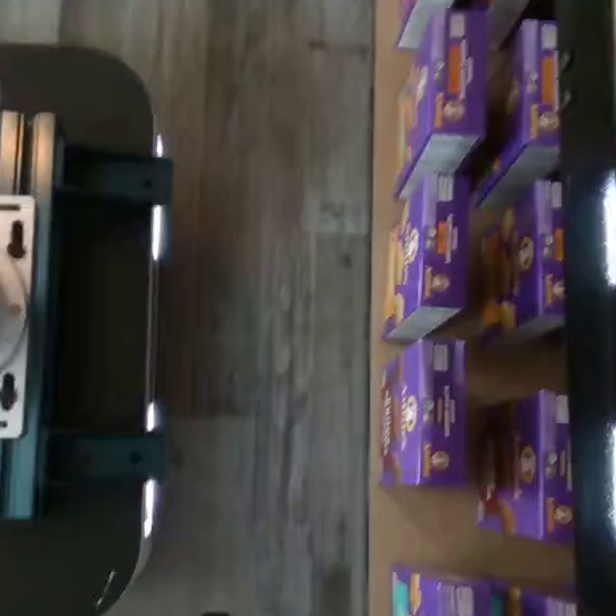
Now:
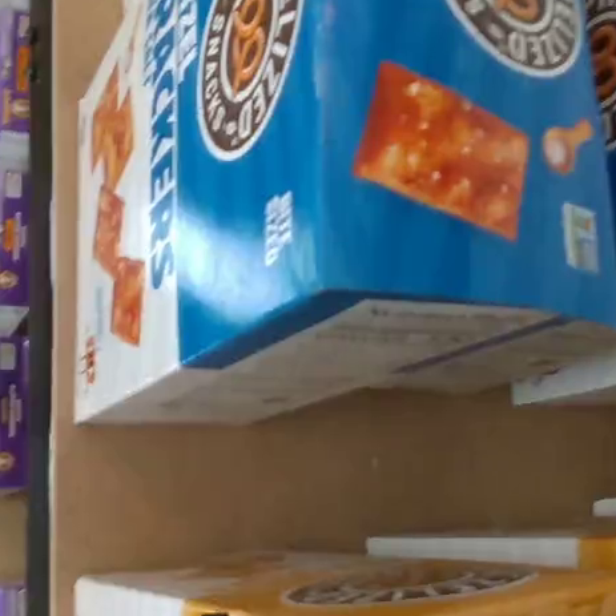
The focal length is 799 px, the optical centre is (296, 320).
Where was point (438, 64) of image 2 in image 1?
out of view
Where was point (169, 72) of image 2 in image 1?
out of view
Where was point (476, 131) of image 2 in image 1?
out of view
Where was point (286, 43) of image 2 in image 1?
out of view
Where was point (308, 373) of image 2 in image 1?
out of view
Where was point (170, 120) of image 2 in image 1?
out of view
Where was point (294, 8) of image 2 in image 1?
out of view
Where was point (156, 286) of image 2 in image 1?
out of view
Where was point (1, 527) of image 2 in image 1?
[417, 515]
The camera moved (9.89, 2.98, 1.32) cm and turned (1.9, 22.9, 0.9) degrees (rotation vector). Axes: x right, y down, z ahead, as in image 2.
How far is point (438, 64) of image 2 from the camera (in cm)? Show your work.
Same point in image 1: out of view, so can't triangulate
Estimated depth ≈ 15.4 cm
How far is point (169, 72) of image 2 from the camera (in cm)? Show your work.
Same point in image 1: out of view, so can't triangulate
Estimated depth ≈ 23.2 cm
